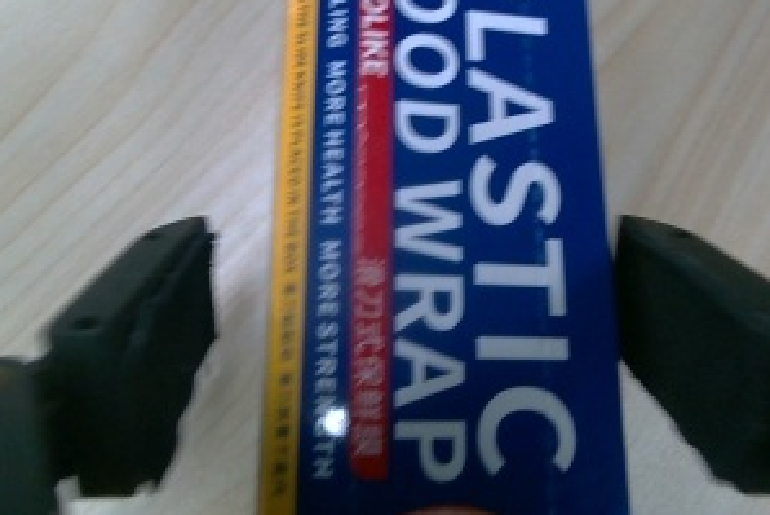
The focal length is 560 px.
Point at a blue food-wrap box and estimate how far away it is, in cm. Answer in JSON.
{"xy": [445, 423], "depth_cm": 7.4}
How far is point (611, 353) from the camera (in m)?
0.080
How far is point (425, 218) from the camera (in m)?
0.081
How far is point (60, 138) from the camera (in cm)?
13.3
